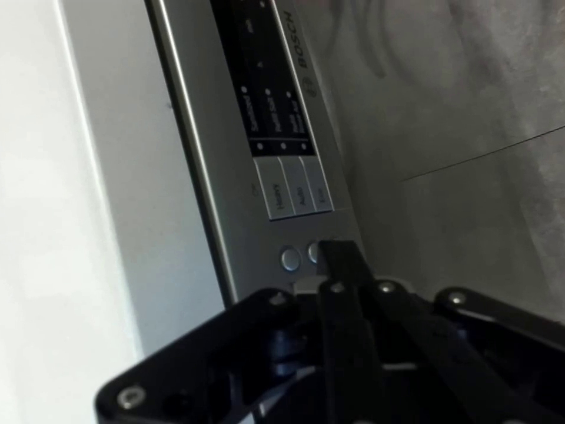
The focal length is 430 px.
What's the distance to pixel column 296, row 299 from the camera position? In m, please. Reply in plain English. Relative to the camera, pixel column 296, row 299 sits at a depth of 0.124m.
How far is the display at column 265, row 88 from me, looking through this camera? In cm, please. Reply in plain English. The distance from the camera to the display at column 265, row 88 is 21.2cm.
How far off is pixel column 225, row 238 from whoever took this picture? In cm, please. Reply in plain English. Pixel column 225, row 238 is at a depth of 17.1cm.
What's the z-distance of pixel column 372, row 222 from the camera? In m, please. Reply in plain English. Pixel column 372, row 222 is at a depth of 1.009m.
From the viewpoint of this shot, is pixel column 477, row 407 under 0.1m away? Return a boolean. True
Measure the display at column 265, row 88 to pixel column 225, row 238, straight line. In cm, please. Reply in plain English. The Euclidean distance from the display at column 265, row 88 to pixel column 225, row 238 measures 8.3cm.
